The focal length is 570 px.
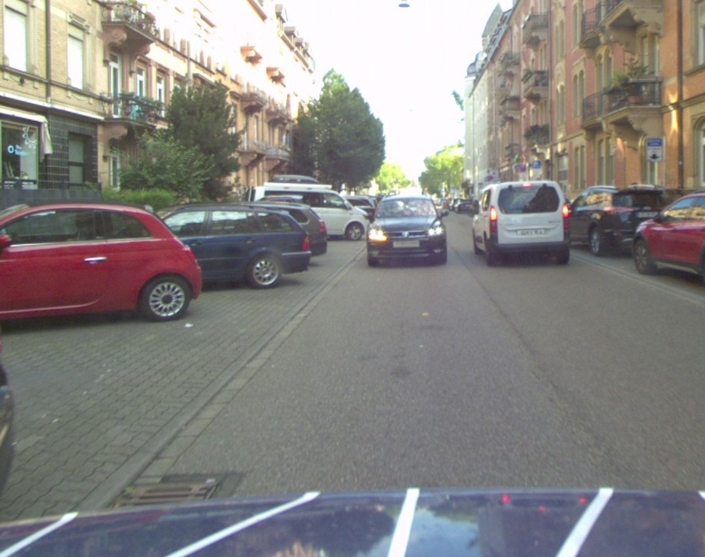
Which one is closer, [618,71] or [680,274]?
[680,274]

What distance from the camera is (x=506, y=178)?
48.4m

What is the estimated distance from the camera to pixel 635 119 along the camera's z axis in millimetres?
16817

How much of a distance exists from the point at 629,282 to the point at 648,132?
931 centimetres

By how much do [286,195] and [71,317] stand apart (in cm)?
1352

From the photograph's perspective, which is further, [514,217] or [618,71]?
[618,71]

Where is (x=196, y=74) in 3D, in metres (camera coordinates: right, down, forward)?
(-8.29, -11.06, 30.66)

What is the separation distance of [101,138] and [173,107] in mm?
2993

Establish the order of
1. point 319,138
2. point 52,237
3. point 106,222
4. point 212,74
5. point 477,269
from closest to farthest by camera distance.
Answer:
point 52,237, point 106,222, point 477,269, point 212,74, point 319,138

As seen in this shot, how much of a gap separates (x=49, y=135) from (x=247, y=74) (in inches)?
948

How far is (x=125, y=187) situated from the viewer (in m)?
22.3

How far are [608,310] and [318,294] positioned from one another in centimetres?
491

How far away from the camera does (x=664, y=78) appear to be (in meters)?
16.4

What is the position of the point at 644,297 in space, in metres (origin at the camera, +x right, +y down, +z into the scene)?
(4.59, 0.30, 8.58)

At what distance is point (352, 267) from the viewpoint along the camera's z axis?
14423mm

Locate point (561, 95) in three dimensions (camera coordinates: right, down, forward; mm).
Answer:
(11491, -9966, 29233)

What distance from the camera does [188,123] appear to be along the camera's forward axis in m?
23.3

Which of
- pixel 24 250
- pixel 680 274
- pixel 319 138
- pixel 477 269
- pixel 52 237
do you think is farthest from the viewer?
pixel 319 138

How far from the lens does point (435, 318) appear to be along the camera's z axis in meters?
7.93

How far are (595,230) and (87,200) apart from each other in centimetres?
1269

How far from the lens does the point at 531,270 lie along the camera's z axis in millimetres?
12132

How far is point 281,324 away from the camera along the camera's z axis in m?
7.99

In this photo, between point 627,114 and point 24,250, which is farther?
point 627,114
